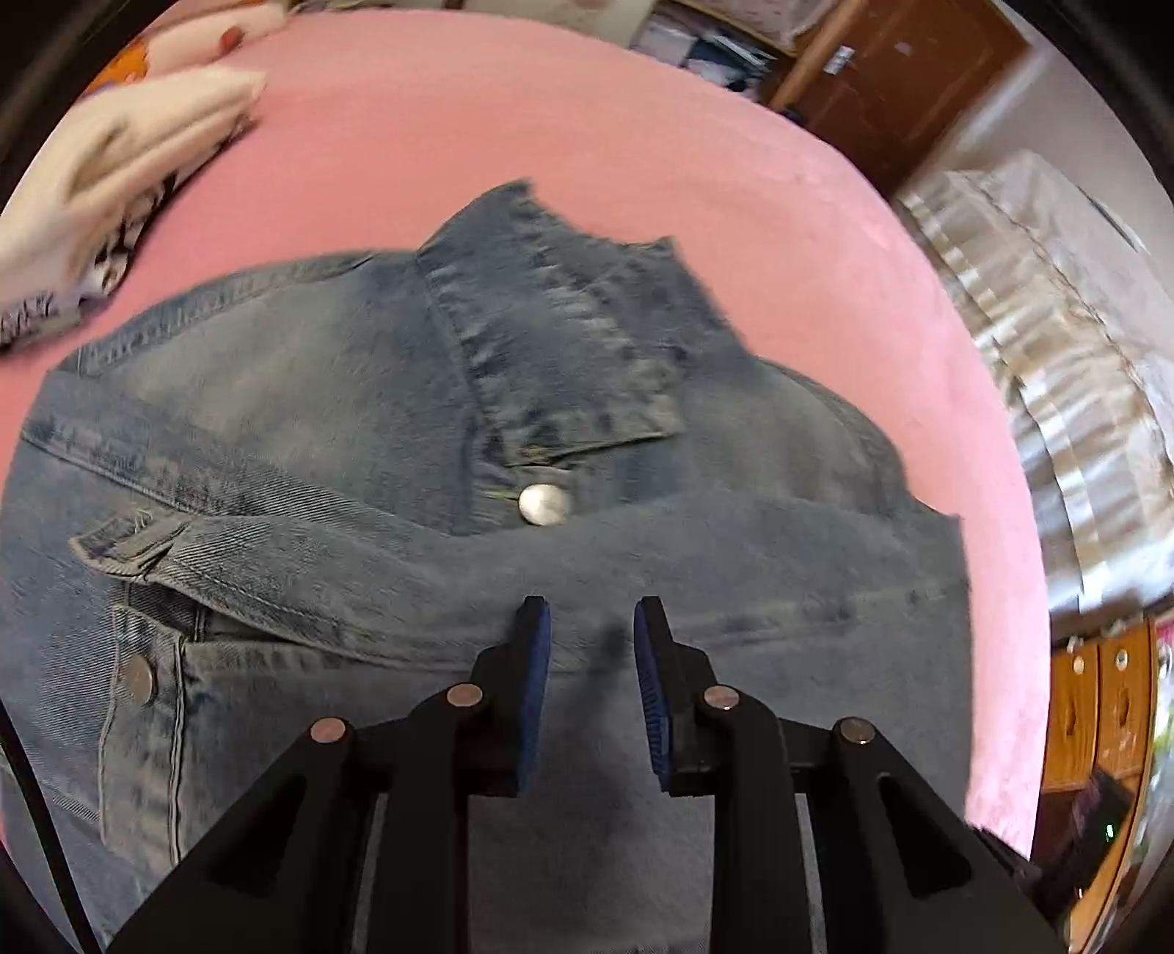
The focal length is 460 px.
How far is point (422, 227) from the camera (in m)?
0.213
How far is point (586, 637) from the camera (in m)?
0.154
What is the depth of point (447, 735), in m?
0.066
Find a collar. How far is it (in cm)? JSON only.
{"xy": [558, 331], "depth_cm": 18.6}
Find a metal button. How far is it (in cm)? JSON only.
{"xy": [544, 505], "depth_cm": 16.5}
